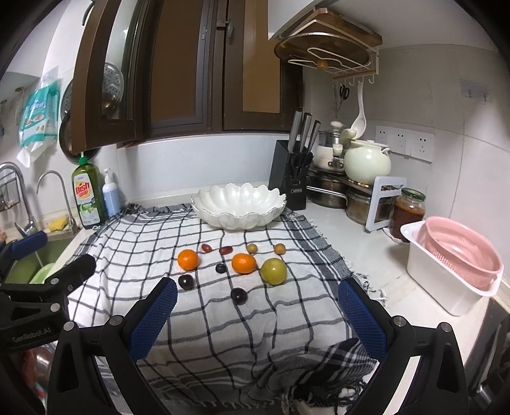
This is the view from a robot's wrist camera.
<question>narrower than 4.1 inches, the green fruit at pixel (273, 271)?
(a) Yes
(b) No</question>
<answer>a</answer>
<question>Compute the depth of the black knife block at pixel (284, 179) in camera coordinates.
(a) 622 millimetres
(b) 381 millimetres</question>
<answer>a</answer>
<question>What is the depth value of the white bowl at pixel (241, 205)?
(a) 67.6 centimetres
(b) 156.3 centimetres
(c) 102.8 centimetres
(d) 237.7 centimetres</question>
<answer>a</answer>
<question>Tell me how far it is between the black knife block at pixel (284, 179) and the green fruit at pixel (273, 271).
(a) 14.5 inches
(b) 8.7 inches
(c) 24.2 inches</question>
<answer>a</answer>
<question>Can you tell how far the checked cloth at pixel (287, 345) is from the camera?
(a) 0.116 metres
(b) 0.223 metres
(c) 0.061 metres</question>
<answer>b</answer>
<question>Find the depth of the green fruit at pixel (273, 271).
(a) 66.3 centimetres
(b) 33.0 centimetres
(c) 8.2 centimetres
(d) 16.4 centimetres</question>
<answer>b</answer>
